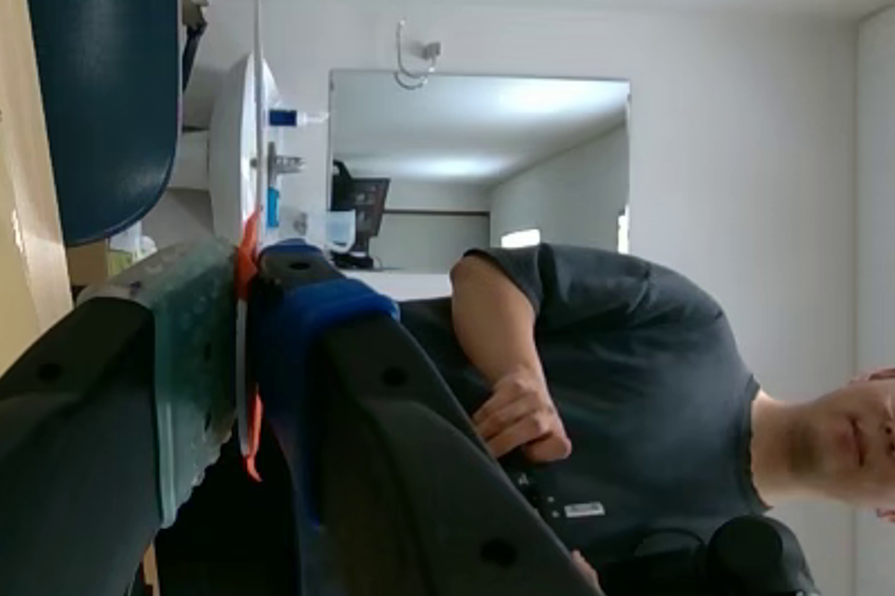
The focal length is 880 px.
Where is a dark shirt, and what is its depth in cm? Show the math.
Pixel: (651, 381)
Opposite edges: (611, 252), (642, 543)
Apparent span = √((642 − 611)² + (543 − 252)²) = 293 px
Actual span ≈ 36.0 cm
Depth = focal length × actual span / apparent span = 880 × 36.0 / 293 = 108.1 cm
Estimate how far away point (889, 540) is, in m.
2.405
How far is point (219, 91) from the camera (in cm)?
237.0
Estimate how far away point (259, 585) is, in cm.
108.2
